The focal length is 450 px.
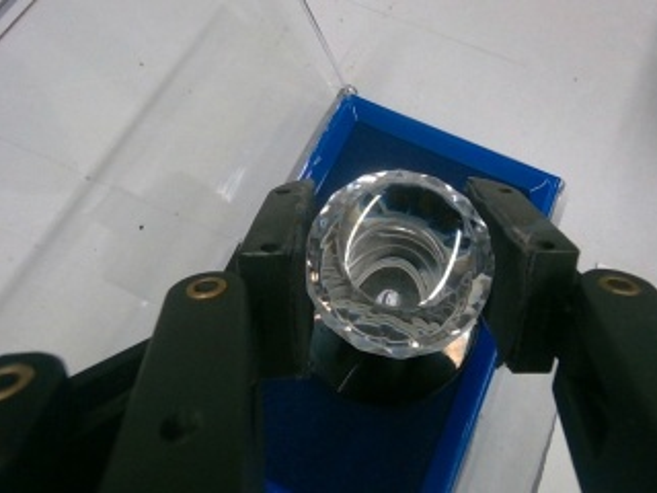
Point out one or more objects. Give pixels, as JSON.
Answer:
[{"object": "stamp", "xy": [399, 263]}]

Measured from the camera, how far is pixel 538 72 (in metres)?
0.180

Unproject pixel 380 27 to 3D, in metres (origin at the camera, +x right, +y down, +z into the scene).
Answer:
(0.023, -0.095, 0.191)

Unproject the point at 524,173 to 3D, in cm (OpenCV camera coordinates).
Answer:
(6.8, -2.5, 14.9)

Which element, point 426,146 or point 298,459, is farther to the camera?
point 426,146

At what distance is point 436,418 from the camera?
127mm

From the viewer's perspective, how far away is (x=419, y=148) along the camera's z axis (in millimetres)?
156

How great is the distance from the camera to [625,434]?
0.054 meters

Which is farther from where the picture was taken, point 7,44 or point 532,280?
point 7,44

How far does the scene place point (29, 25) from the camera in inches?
7.88

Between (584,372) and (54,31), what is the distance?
0.232 m

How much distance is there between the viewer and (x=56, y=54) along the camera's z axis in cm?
19.5

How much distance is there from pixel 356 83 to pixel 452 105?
4.1 cm

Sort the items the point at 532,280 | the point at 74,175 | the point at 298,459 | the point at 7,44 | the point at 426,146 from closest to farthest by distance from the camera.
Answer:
the point at 532,280, the point at 298,459, the point at 426,146, the point at 74,175, the point at 7,44

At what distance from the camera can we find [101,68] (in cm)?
19.1

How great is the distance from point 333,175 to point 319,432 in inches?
3.21

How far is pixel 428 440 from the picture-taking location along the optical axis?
12.5 centimetres

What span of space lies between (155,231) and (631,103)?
195 mm
